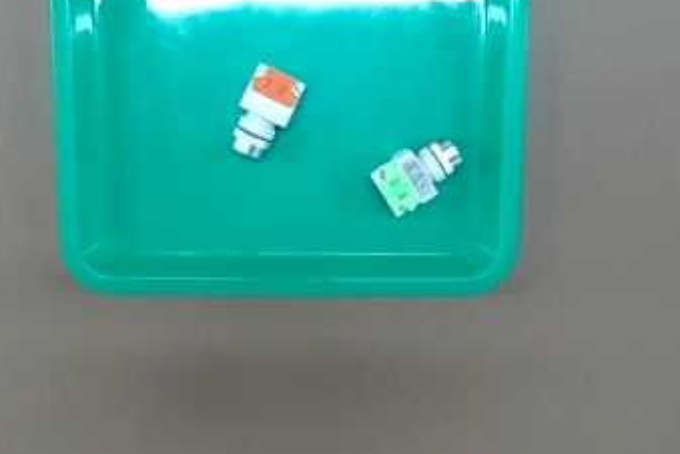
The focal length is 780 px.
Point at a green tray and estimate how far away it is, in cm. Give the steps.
Location: (398, 19)
Opposite edges: (55, 107), (524, 107)
Span in pixels = 524 - 55 = 469 px
Actual span ~ 33.0 cm
Distance from the camera = focal length * actual span / span in pixels = 780 * 33.0 / 469 = 54.9 cm
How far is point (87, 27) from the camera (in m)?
0.556
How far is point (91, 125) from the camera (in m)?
0.566
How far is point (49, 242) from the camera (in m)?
0.592
